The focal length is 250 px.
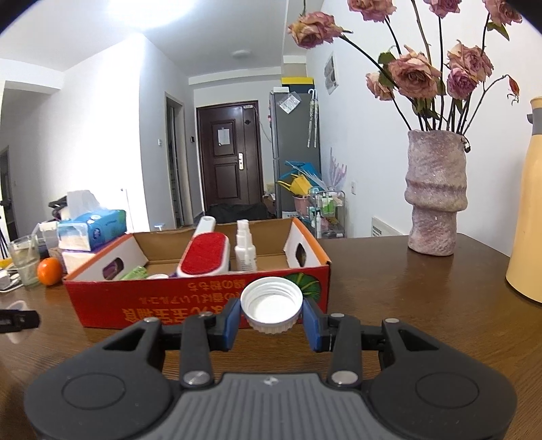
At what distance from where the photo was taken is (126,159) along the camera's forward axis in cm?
235.0

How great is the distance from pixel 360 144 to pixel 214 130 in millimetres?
3564

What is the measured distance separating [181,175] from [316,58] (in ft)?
8.683

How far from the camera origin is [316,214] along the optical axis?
6.565 feet

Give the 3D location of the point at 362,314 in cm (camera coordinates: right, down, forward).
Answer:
(10.9, 8.4, 28.0)

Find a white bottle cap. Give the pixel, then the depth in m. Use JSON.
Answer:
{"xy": [272, 304], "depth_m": 0.148}

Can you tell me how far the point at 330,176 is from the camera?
242.2cm

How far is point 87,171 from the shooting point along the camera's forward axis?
2351 mm

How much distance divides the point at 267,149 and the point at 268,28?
2339mm

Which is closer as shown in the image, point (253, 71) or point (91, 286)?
point (91, 286)

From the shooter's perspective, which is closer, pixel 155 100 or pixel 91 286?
pixel 91 286

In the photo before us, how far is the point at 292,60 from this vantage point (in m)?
2.974

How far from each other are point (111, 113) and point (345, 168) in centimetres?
259.6

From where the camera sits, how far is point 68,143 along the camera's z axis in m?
2.222

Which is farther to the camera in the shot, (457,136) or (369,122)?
(369,122)

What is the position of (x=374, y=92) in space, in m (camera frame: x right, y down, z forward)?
(0.214, -0.318, 0.427)

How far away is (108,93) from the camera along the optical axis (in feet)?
6.827

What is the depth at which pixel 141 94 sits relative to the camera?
7.256ft
